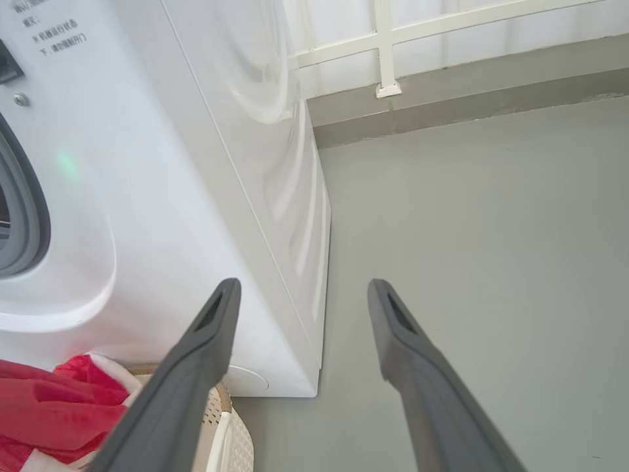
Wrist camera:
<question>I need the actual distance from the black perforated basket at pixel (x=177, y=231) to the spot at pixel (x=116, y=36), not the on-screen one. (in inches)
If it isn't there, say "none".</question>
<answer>none</answer>
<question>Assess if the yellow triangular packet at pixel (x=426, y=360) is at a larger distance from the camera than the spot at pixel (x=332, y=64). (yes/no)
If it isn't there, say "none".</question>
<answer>none</answer>
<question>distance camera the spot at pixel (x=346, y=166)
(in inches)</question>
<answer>In this image, the depth of the spot at pixel (x=346, y=166) is roughly 37.4 inches.</answer>
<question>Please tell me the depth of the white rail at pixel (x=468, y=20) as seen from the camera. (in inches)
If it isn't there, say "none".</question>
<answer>The depth at the white rail at pixel (x=468, y=20) is 38.7 inches.</answer>
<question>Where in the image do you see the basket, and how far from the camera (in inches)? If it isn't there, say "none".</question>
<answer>(x=228, y=426), 12.2 inches</answer>
